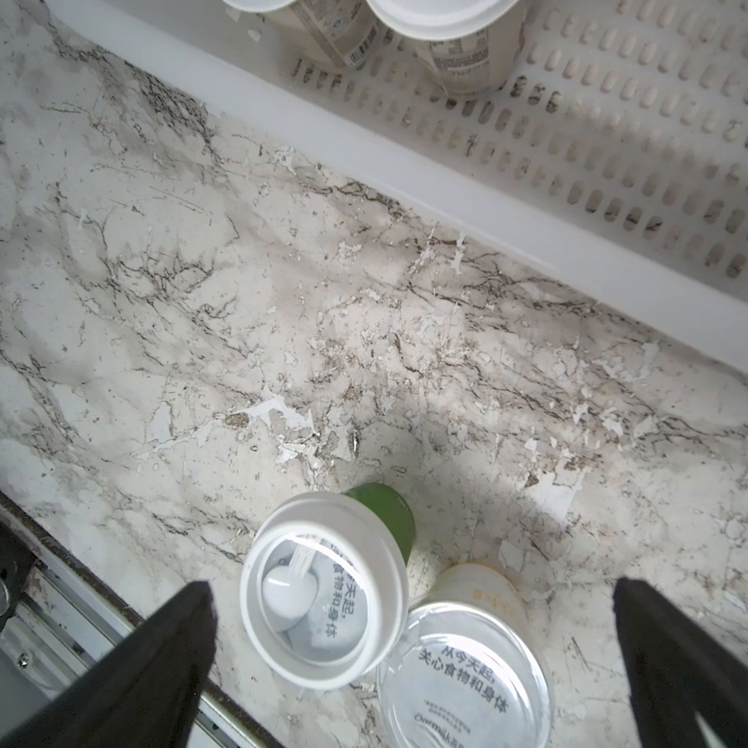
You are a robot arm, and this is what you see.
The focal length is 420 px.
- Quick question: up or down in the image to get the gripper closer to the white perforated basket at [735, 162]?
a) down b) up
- b)
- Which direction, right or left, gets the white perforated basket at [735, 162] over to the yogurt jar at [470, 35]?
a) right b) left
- b)
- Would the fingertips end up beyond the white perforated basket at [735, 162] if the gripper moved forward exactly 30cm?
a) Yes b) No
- a)
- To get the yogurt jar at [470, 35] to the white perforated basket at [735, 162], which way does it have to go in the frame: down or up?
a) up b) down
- b)
